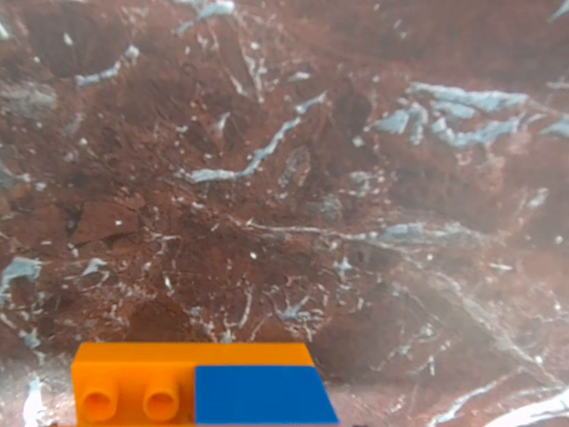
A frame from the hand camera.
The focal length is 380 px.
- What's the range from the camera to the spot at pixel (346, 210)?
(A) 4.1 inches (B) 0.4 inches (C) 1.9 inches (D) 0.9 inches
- A
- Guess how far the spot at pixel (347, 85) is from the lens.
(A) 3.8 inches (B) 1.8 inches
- A
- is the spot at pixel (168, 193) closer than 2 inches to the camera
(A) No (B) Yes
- A
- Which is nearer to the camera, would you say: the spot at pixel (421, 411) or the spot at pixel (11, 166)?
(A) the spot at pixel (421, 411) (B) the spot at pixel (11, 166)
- B
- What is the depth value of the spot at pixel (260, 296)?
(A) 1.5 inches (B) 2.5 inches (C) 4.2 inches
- C
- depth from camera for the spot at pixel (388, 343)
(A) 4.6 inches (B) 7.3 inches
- A
